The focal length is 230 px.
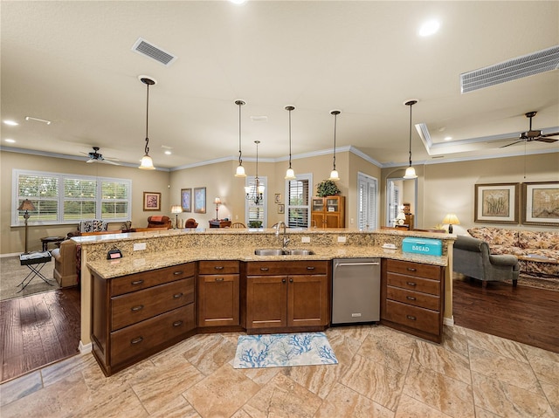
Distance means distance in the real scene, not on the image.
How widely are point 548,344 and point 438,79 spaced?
3.17 m

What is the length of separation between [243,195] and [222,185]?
81 centimetres

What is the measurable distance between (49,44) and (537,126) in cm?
719

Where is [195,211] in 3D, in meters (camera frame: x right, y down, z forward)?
(-3.10, 0.10, 8.56)

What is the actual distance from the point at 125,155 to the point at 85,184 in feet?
6.04

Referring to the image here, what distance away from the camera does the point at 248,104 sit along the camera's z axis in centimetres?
347

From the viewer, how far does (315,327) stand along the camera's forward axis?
8.95ft

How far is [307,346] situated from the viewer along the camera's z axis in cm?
247

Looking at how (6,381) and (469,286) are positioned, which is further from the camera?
(469,286)

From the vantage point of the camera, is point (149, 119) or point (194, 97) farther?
point (149, 119)

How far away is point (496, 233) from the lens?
5.86 metres

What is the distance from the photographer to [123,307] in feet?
6.74

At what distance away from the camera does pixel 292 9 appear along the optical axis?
1771 millimetres

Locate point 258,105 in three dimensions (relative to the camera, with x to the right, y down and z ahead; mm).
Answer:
(-321, -1560, 3494)

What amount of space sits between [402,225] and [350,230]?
2.17 metres

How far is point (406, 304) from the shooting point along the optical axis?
8.84 ft

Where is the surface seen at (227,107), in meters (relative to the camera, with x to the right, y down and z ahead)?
(-0.80, -1.56, 3.59)

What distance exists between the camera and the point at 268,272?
103 inches

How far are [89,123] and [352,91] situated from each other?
4715 millimetres

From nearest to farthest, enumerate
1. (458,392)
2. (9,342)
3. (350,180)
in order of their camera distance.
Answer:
(458,392)
(9,342)
(350,180)

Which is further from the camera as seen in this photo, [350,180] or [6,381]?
[350,180]

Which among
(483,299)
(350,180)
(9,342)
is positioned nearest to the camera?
(9,342)

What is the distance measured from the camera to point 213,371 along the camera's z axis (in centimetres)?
210
